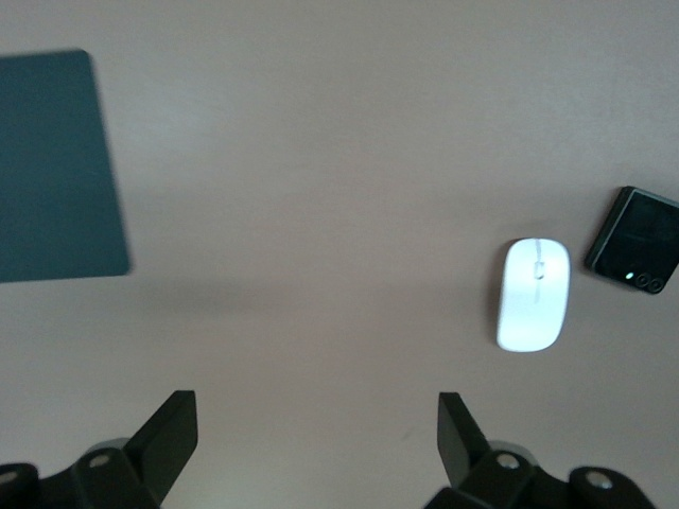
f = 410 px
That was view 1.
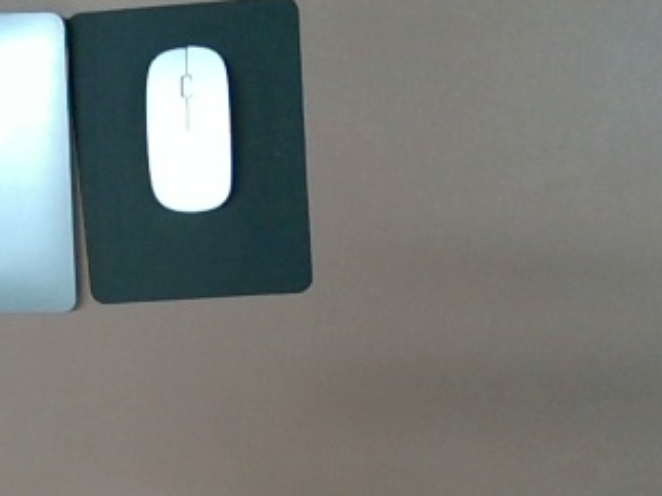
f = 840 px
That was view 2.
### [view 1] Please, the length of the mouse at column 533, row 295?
4.3 inches

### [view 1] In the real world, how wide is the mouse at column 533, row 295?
2.4 inches

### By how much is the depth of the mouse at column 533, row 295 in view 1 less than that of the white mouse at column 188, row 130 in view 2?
8.4 inches

